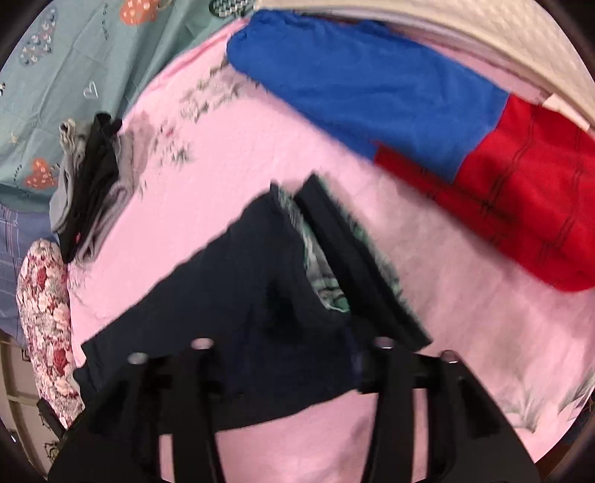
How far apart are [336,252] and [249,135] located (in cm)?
17.6

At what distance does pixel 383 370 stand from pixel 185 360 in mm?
68

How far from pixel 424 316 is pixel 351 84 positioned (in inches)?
8.35

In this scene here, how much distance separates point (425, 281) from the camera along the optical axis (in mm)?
120

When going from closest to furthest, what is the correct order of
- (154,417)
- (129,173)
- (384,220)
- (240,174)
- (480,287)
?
(154,417), (480,287), (384,220), (240,174), (129,173)

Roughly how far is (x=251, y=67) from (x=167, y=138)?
18.5cm

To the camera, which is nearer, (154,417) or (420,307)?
(154,417)

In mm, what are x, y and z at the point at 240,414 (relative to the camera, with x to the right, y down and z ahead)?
(-37, 117, 122)

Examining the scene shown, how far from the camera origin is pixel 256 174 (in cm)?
20.8

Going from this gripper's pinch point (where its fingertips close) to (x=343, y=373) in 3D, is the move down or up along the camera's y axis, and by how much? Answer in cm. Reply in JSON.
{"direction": "down", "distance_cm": 3.7}

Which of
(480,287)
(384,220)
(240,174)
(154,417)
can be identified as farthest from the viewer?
(240,174)

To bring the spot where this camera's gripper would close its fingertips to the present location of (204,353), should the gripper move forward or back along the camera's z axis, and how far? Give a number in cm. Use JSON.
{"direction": "back", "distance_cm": 6.0}

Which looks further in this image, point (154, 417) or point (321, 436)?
point (321, 436)

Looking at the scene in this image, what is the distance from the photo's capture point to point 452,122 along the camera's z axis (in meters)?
0.123

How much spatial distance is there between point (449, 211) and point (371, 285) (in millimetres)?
73

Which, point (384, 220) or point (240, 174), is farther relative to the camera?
point (240, 174)

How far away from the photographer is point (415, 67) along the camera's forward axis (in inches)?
6.22

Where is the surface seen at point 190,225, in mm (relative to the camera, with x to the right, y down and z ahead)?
(-112, -19, 230)

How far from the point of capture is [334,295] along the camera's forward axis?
0.122 meters

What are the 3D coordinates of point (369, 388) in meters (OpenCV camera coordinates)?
(0.025, 0.048, 0.062)

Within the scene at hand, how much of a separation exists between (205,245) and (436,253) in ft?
0.633

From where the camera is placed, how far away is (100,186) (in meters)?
0.268

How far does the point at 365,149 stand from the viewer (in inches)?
6.24

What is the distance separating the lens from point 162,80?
0.367 meters

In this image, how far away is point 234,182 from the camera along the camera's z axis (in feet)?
0.717

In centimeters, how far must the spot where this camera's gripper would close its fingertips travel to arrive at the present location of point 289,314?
0.6

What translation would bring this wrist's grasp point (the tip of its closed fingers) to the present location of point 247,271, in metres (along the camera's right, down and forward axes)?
(-0.032, -0.018, 0.019)
